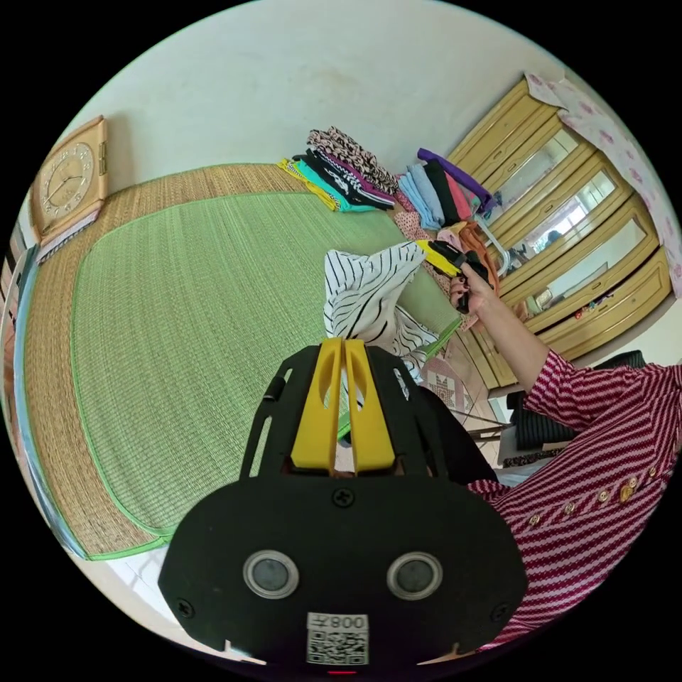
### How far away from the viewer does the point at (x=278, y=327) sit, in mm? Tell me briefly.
Close to 383 millimetres.

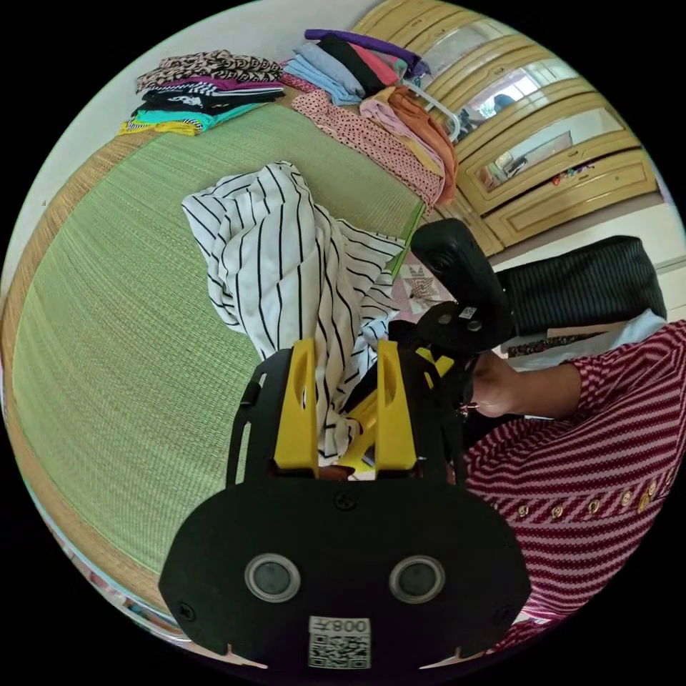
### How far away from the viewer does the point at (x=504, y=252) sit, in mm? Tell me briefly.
Close to 1202 millimetres.

